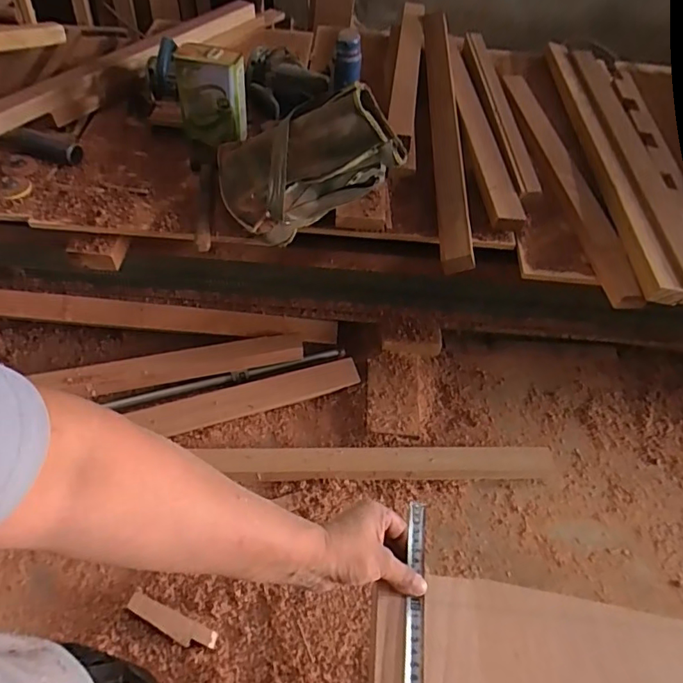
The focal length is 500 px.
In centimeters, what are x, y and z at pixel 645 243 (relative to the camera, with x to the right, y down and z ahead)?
(71.7, -23.0, 118.7)

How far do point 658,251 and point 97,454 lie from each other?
126.4cm

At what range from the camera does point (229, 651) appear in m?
1.163

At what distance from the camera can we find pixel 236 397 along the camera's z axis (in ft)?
4.863

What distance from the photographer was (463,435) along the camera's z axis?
152.0 cm

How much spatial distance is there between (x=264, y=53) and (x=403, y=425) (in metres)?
1.132

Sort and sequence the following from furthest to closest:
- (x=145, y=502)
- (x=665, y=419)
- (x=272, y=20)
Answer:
(x=272, y=20)
(x=665, y=419)
(x=145, y=502)

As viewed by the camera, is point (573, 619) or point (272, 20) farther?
point (272, 20)

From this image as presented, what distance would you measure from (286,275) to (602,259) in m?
0.893

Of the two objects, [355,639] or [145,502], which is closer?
[145,502]

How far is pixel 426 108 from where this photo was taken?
1571mm

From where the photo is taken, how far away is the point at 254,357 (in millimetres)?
1546

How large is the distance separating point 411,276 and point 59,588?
1231 mm

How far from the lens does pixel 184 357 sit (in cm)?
151.1

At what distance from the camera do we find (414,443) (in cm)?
147.2

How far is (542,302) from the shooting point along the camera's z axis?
1601mm

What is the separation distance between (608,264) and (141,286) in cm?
133.7

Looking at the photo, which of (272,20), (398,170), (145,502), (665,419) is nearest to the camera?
(145,502)

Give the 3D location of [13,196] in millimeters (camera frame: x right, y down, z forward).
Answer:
(-787, -349, 1210)

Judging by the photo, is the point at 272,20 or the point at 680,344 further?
the point at 272,20

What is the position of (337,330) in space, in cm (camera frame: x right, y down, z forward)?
(-1.1, -3.4, 162.9)

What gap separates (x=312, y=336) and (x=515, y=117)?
0.937m

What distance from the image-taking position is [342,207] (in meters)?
1.245
